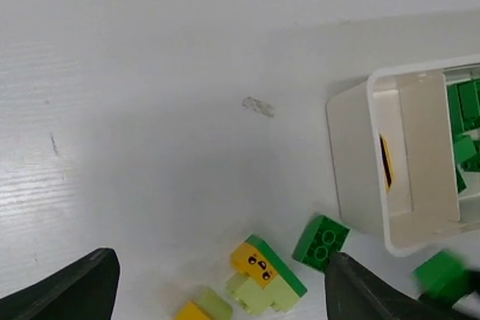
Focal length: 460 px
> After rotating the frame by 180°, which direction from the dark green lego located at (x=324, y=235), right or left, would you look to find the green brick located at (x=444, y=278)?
left
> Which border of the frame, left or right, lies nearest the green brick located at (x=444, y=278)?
right
